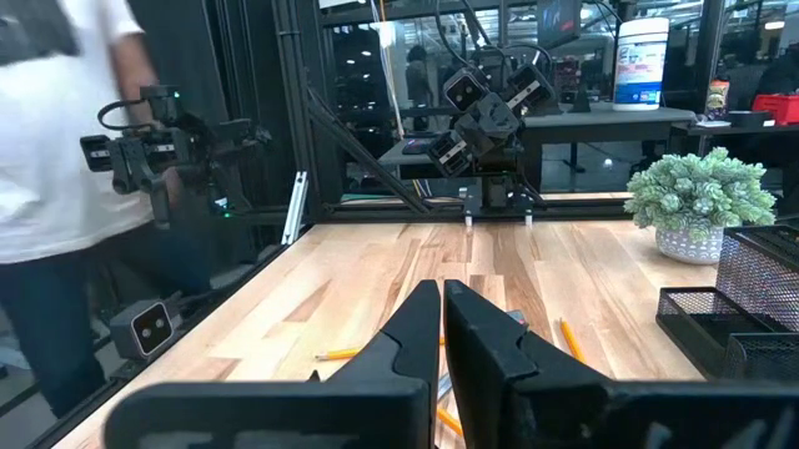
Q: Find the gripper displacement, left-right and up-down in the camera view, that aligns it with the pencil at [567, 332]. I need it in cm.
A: 15.0 centimetres to the right, 18.9 centimetres down.
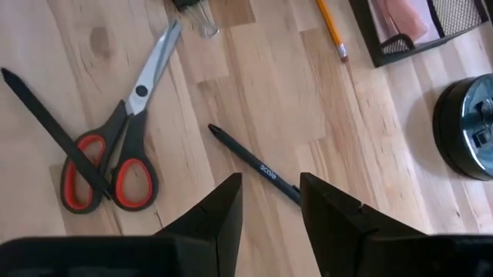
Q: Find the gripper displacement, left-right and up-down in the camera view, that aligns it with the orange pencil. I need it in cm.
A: 7.4 centimetres to the right, 8.4 centimetres up.
